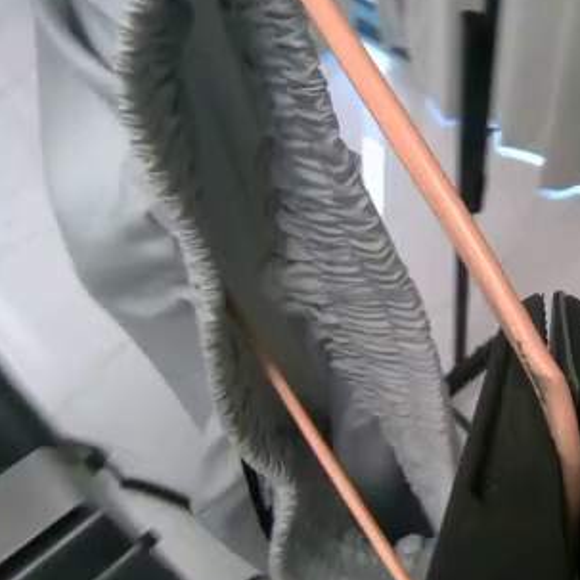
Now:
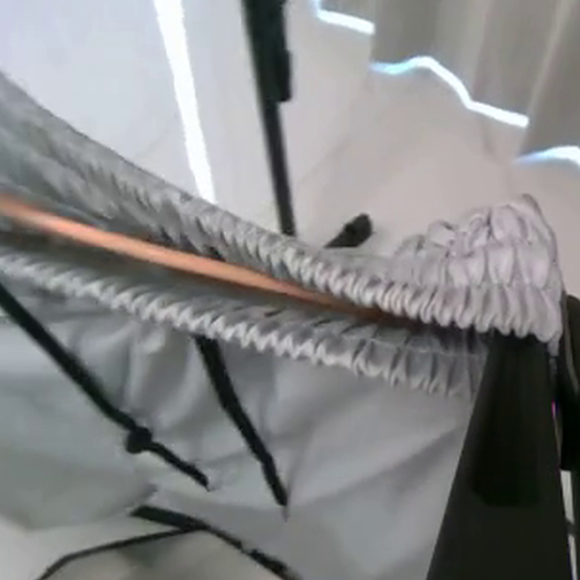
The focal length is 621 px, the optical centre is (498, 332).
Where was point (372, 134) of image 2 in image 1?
[534, 249]
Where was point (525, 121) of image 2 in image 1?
out of view
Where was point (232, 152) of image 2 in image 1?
[415, 258]
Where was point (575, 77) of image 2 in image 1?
out of view
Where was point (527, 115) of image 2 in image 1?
out of view
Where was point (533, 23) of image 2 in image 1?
out of view
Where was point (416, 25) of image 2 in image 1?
out of view
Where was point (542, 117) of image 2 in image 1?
out of view
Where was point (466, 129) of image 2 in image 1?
out of view
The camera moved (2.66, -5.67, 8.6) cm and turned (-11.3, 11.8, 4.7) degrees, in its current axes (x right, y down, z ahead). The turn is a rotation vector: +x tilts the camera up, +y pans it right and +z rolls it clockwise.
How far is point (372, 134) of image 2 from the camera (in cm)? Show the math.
In image 1: (534, 249)
Lens distortion: small
Corrected for the turn = (534, 249) rotated by (11.3, -11.8, -4.7) degrees = (391, 120)
Parallax in x = 391 - 372 = 19 px
Pixels from centre = 391 - 498 = -107 px
Depth = (focal length * move right - pixels from centre * move ahead) / parallax = (621 * 2.66 - (-107) * 8.6) / 19 = (1651.86 - (-920.2)) / 19 = 2572.06 / 19 = 135.4 cm
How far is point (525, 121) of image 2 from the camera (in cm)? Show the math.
In image 1: out of view, so can't triangulate
Depth: about 141.5 cm
